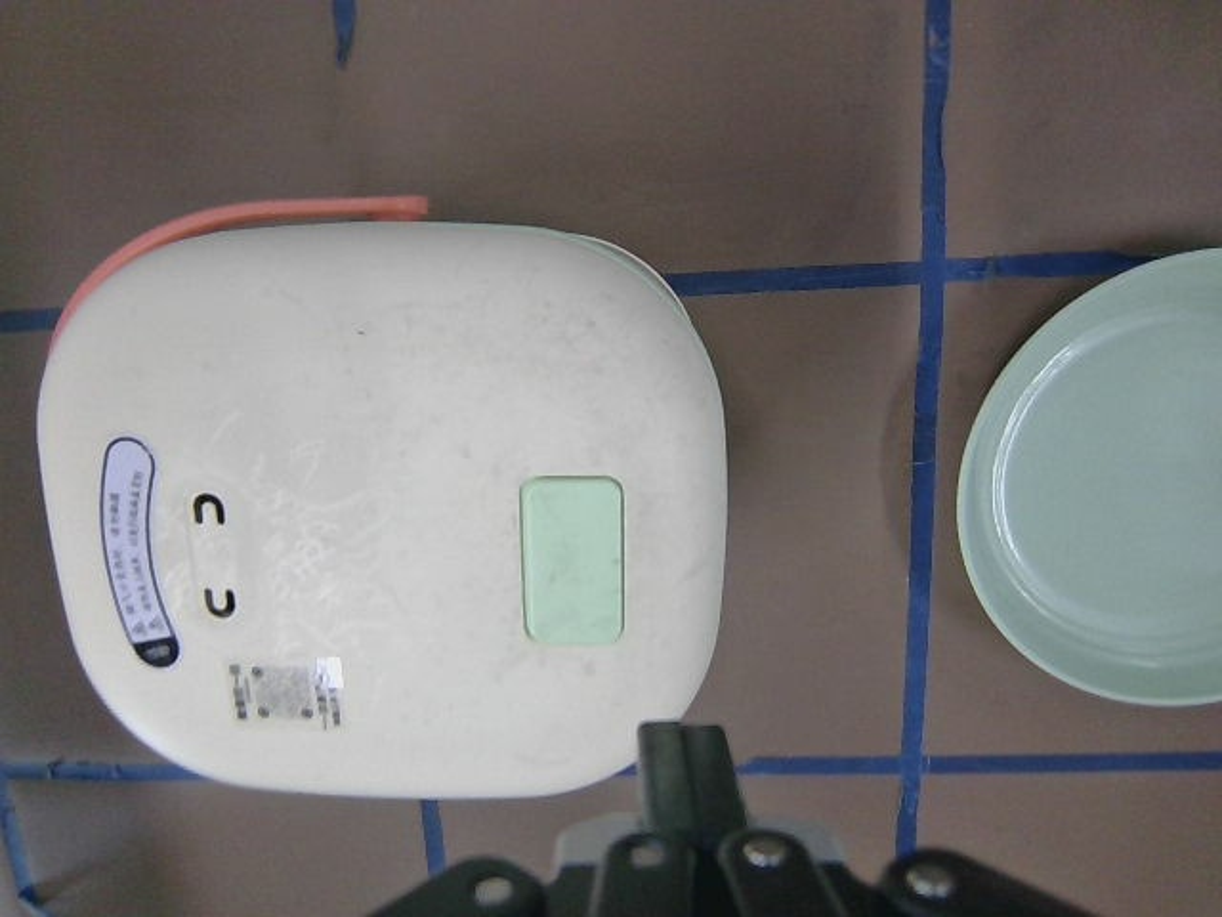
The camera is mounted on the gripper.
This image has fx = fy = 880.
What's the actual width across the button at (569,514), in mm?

~25 mm

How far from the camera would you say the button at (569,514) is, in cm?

~22 cm

